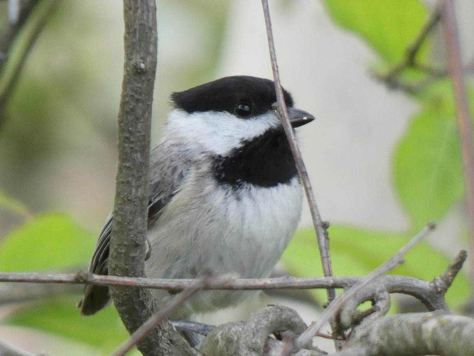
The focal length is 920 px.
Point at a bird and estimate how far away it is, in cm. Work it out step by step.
Location: (216, 193)
Edge pixels: (163, 299), (271, 81)
Apparent span = sqrt((271 - 163)**2 + (299 - 81)**2) = 243 px
Physical span ~ 6.2 cm
Depth = focal length * physical span / apparent span = 920 * 6.2 / 243 = 23.5 cm
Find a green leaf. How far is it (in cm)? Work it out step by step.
Location: (367, 258)
Edge pixels: (288, 247), (466, 278)
Apparent span = sqrt((466 - 288)**2 + (278 - 247)**2) = 181 px
Physical span ~ 4.6 cm
Depth = focal length * physical span / apparent span = 920 * 4.6 / 181 = 23.4 cm
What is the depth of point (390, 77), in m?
0.251
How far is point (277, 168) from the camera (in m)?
0.235
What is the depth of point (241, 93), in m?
0.241
